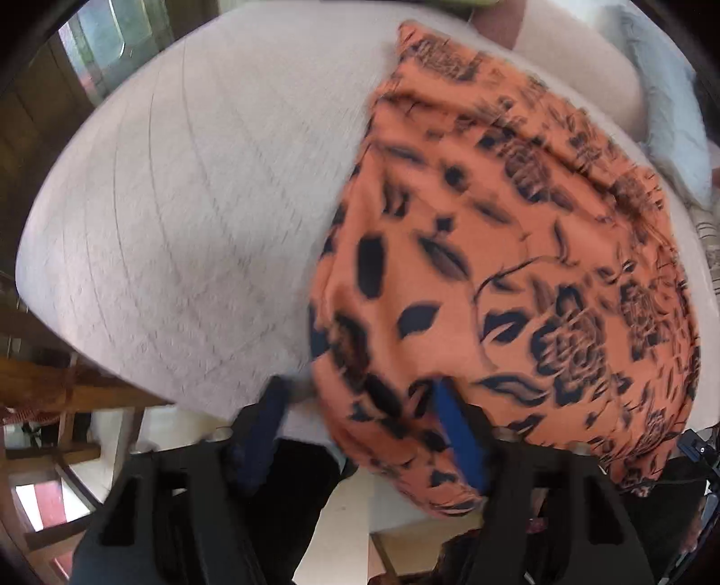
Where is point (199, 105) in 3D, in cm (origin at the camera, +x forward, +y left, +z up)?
(15.3, 13.2, 16.8)

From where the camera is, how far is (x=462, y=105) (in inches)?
6.12

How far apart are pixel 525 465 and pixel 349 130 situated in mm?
189

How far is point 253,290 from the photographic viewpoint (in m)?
0.126

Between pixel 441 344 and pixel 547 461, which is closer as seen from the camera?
pixel 547 461

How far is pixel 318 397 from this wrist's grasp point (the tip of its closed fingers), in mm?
22

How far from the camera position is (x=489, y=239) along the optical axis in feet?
0.440

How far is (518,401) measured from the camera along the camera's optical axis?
123mm

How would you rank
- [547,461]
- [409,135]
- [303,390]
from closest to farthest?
[547,461] < [303,390] < [409,135]

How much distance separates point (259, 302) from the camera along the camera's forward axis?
0.125 meters

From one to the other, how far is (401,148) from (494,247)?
0.253 feet

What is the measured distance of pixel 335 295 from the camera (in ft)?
0.393

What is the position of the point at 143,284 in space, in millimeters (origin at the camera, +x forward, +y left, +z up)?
(120, 121, 13)

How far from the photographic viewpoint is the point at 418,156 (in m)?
0.140

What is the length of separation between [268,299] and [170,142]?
151 millimetres

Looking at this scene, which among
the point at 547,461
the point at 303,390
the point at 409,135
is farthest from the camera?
the point at 409,135

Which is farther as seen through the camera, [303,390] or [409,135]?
[409,135]

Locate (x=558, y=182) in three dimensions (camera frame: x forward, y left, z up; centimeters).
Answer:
(15.4, -15.2, 9.5)

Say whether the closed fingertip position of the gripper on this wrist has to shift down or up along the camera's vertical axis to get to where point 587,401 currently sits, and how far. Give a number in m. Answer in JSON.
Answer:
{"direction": "down", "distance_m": 0.025}

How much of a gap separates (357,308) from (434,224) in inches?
2.32

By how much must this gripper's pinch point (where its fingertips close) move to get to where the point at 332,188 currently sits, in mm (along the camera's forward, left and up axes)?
(4, 14, 97)

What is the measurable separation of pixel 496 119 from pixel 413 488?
0.258 metres

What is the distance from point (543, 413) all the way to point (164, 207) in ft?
0.818

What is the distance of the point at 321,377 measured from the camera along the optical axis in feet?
0.378

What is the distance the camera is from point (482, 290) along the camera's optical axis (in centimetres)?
12.8

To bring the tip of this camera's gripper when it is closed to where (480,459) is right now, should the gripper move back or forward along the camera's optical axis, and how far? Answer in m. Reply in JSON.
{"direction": "back", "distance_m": 0.063}

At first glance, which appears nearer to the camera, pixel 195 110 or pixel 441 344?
pixel 441 344
